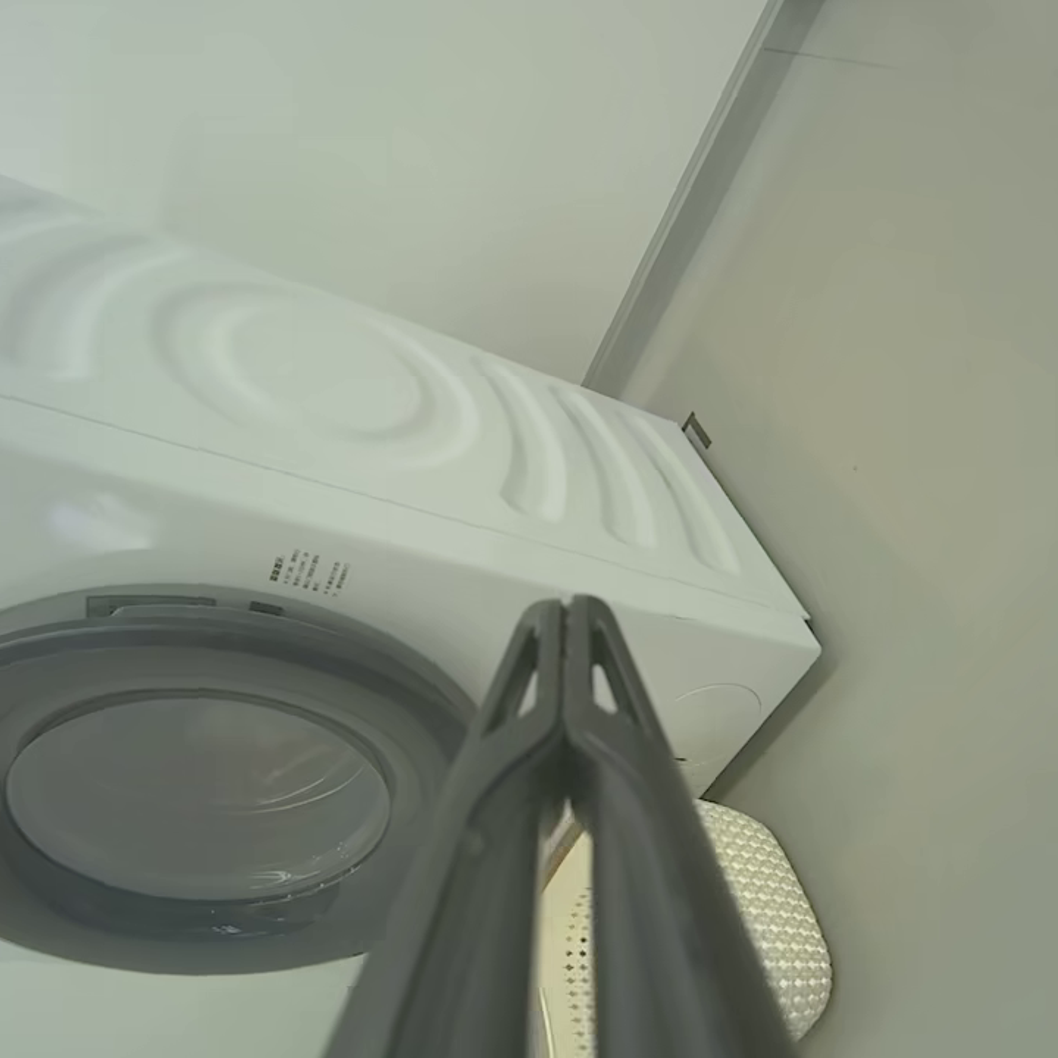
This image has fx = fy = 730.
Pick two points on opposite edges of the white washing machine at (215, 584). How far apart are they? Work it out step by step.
True size ≈ 63.0 cm
Opposite edges: (184, 972), (242, 266)
Size in pixels = √((242 − 184)² + (972 − 266)²) = 708 px
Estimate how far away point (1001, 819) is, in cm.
46.9
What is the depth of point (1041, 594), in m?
0.490
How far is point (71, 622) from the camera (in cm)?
43.1
